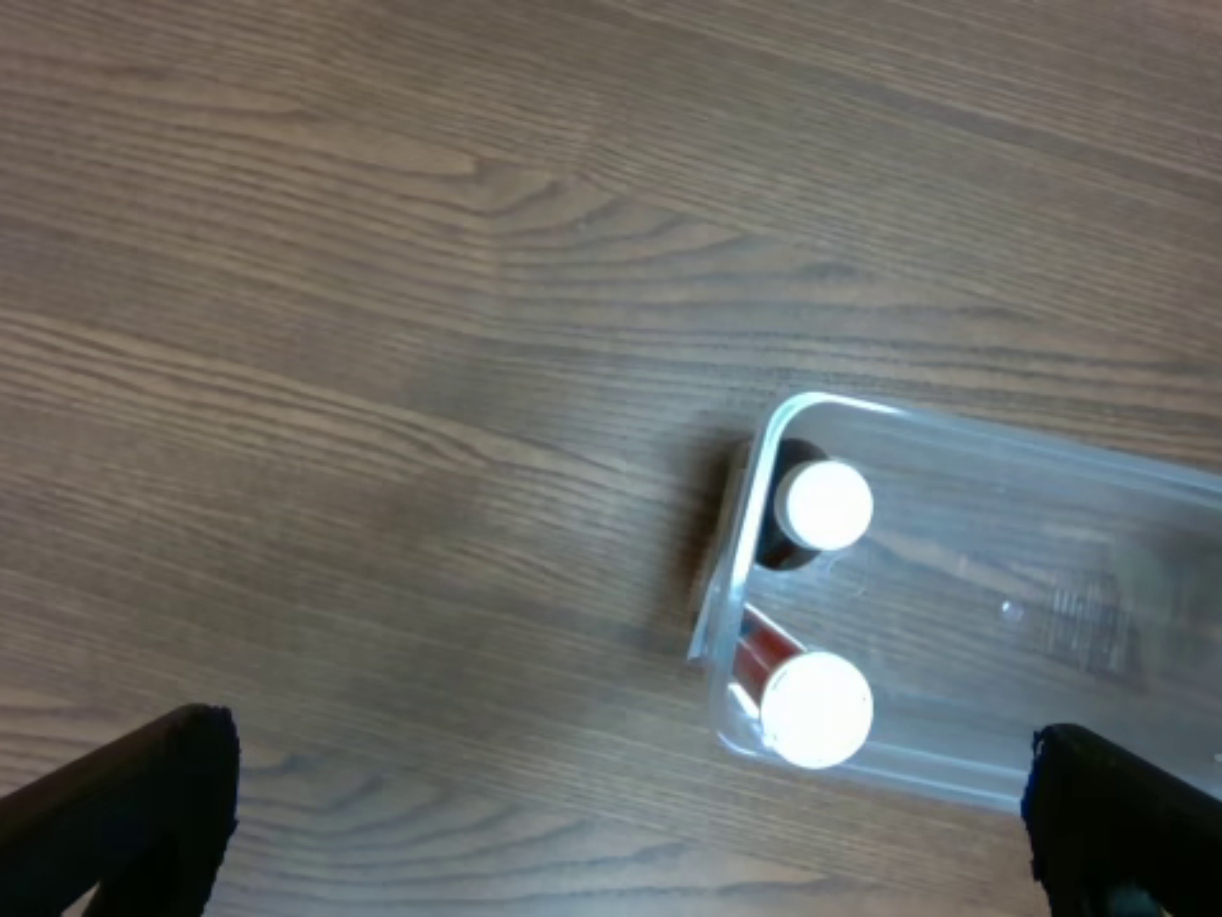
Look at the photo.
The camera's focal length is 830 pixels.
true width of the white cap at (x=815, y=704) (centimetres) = 3
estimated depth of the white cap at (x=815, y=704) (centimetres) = 25
